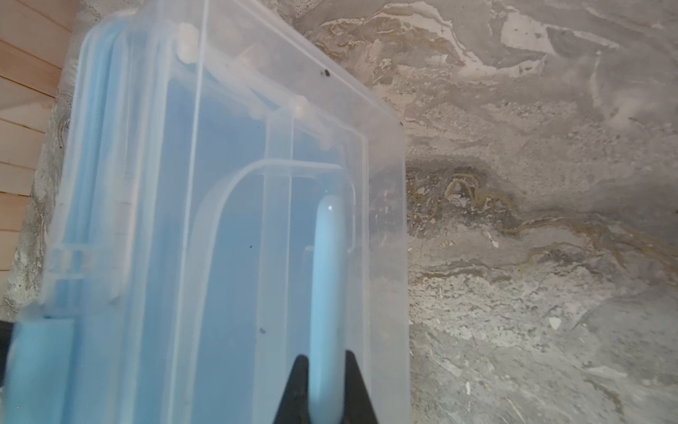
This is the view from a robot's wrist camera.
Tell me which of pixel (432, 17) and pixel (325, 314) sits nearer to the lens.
pixel (325, 314)

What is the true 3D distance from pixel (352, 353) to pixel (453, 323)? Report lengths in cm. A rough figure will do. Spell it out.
twelve centimetres

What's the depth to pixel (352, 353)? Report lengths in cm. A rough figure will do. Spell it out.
nine centimetres

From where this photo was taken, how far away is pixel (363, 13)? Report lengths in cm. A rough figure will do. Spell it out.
twenty-four centimetres

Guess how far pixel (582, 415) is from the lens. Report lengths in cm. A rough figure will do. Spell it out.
sixteen centimetres

